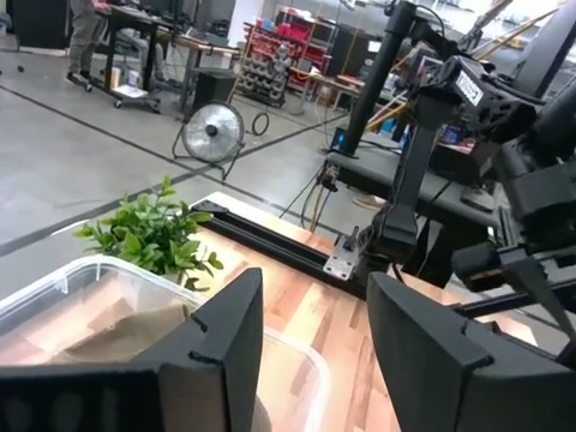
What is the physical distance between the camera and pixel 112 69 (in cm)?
409.0

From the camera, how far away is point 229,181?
10.339 ft

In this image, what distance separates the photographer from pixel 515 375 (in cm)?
5.3

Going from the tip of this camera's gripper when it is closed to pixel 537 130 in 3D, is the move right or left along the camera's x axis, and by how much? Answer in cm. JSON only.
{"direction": "right", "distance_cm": 23.0}

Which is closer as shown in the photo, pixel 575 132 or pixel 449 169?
pixel 575 132

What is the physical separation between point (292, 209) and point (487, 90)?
2564mm

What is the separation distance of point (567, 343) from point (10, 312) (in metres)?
0.787

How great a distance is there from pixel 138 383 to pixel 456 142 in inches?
48.32

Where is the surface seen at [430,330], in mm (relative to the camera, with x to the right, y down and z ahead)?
(26, 21, 71)

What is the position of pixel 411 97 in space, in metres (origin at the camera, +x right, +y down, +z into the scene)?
(0.214, -0.206, 0.678)

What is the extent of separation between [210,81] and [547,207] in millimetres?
3880

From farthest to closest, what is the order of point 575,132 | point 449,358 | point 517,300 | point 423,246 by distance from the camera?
1. point 423,246
2. point 517,300
3. point 575,132
4. point 449,358

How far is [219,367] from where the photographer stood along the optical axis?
58mm

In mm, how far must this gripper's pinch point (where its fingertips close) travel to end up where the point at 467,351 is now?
50

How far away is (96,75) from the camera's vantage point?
435.6cm

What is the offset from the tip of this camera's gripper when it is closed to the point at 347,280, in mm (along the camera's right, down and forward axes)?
(101, 100, 616)

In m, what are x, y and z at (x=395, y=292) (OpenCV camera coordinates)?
(0.025, 0.018, 0.091)

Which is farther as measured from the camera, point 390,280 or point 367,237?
point 367,237

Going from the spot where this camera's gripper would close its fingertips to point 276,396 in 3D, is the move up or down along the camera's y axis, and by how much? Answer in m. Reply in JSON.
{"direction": "down", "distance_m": 0.192}

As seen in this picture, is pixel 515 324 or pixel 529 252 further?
pixel 515 324

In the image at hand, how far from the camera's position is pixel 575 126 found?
34.2 centimetres

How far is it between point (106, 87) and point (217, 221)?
3979 millimetres

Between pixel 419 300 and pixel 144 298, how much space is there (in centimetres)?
39.5

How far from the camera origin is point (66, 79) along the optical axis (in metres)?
4.391

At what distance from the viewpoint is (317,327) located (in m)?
0.610

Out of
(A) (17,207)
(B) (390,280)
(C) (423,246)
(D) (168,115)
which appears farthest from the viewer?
(D) (168,115)

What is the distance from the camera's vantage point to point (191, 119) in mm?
3286
